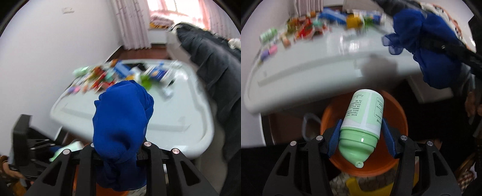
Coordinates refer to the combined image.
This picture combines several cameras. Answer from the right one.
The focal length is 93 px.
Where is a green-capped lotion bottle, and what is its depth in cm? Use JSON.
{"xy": [363, 120], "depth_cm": 9.5}
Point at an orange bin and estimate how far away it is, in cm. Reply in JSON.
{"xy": [400, 118], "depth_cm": 26.6}
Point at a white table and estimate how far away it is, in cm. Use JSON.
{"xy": [316, 67], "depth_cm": 16.9}
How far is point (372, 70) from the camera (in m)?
0.19
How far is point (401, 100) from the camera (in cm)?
54.7
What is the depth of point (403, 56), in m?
0.24
